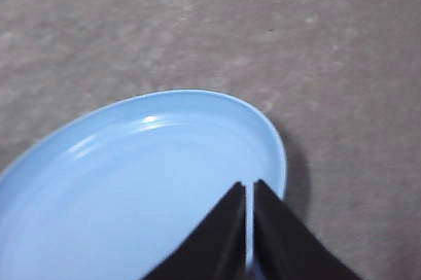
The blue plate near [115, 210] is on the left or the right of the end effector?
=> left
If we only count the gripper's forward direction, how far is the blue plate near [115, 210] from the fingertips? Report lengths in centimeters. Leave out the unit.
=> 14.2
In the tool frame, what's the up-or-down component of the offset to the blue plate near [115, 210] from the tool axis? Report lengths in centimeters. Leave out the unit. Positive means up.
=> -10.9
